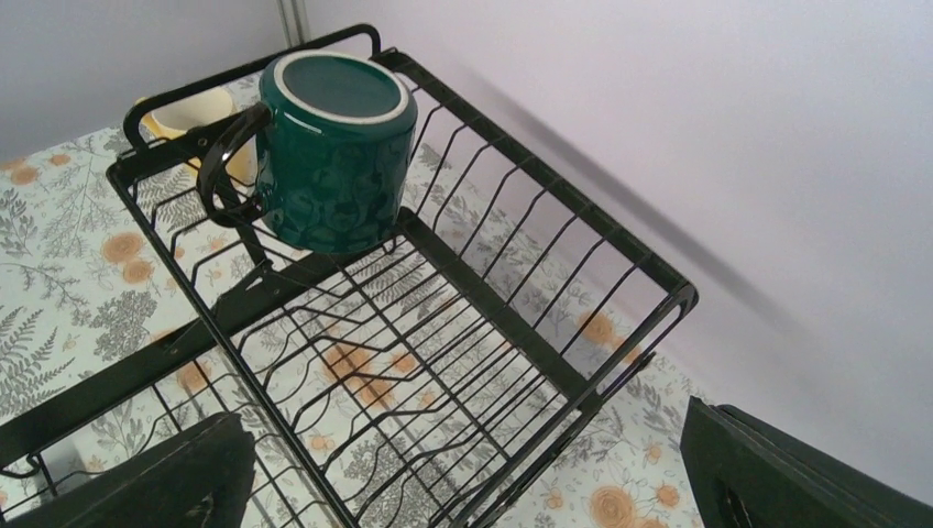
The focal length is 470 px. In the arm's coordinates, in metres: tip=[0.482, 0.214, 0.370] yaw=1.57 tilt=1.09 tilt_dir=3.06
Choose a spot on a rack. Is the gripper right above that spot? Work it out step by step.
Rack: pixel (413, 391)
Spot straight below the gripper: below the picture
Gap right in the picture ≈ -0.017 m
Gap up in the picture ≈ 0.148 m
Picture right, in the arm's axes = (cos(yaw), sin(yaw)) = (cos(1.57), sin(1.57)) = (0.001, 1.000)
Picture up, in the arm's axes = (-sin(yaw), cos(yaw)) = (-1.000, 0.001)
Move = gap right × picture right + gap up × picture up = -0.017 × (0.001, 1.000) + 0.148 × (-1.000, 0.001) = (-0.148, -0.017) m
Goal = tip + move = (0.482, 0.214) + (-0.148, -0.017) = (0.334, 0.197) m
Distance to move = √((-0.148)² + (-0.017)²) = 0.149 m
Lined up (within 0.02 m)? 0.149 ≥ 0.02, so no
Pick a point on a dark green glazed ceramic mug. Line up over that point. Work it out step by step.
Dark green glazed ceramic mug: pixel (328, 121)
Spot straight below the gripper: below the picture
Gap right in the picture ≈ -0.066 m
Gap up in the picture ≈ 0.162 m
Picture right, in the arm's axes = (cos(yaw), sin(yaw)) = (cos(1.57), sin(1.57)) = (0.001, 1.000)
Picture up, in the arm's axes = (-sin(yaw), cos(yaw)) = (-1.000, 0.001)
Move = gap right × picture right + gap up × picture up = -0.066 × (0.001, 1.000) + 0.162 × (-1.000, 0.001) = (-0.162, -0.066) m
Goal = tip + move = (0.482, 0.214) + (-0.162, -0.066) = (0.320, 0.148) m
Distance to move = √((-0.162)² + (-0.066)²) = 0.175 m
Already lined up (within 0.02 m)? 0.175 ≥ 0.02, so no
